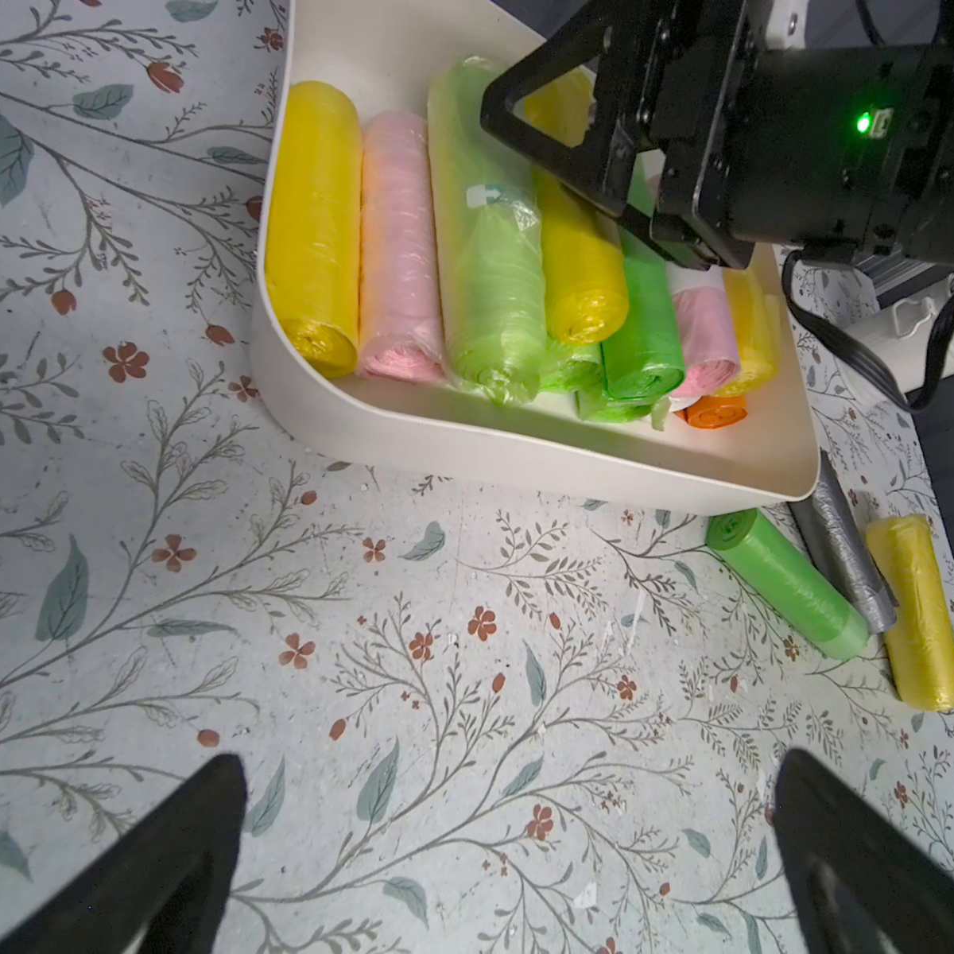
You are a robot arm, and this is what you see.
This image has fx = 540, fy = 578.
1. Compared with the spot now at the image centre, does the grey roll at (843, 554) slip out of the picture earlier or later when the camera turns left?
earlier
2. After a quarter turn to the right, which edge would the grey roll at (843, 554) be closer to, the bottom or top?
bottom
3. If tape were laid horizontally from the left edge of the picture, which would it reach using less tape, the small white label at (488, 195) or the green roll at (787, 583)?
the small white label
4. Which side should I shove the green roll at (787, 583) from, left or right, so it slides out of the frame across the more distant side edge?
right
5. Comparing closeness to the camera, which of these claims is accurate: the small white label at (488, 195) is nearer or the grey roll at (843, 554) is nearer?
the small white label is nearer
